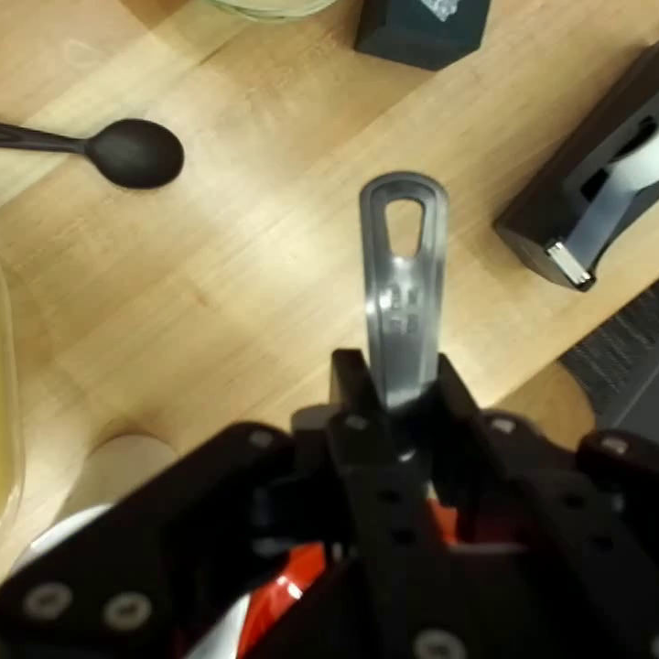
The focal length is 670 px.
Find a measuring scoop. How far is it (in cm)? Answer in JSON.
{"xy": [405, 284], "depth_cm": 14.7}
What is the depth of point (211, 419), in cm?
37.4
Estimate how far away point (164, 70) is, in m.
0.34
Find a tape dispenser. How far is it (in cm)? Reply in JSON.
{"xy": [636, 151], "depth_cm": 34.3}
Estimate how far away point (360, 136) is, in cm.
36.7
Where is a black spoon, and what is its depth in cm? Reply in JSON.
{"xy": [137, 155], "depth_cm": 33.2}
